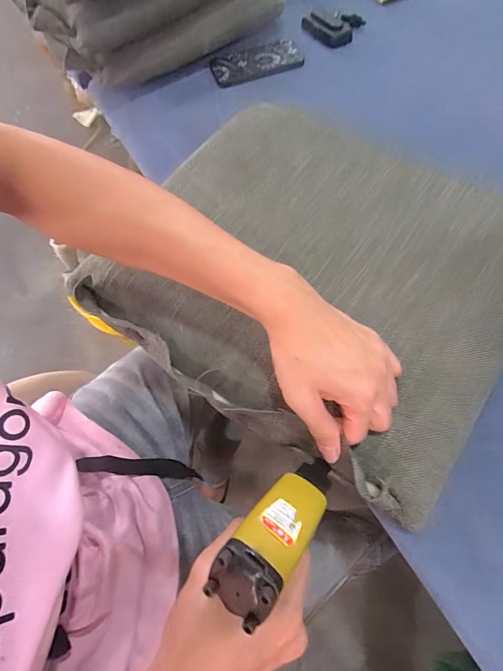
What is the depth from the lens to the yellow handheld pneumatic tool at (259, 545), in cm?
25.3
